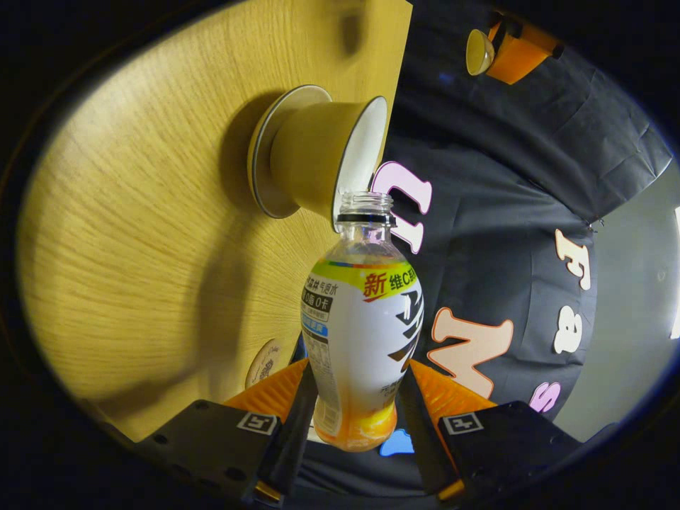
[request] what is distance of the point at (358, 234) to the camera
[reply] 120 mm
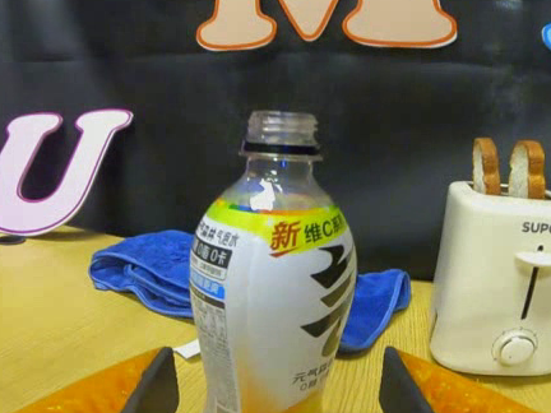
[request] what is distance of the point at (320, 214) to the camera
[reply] 150 mm
